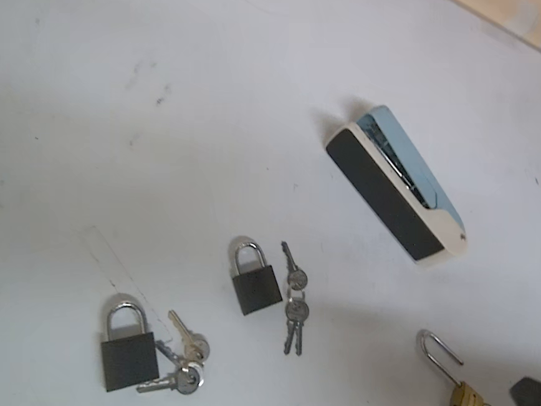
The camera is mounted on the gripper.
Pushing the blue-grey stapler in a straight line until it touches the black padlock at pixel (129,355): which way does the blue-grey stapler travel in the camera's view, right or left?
left
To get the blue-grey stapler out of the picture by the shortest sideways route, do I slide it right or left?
right
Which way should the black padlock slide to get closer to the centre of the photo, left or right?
right
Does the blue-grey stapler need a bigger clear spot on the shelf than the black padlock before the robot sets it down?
yes
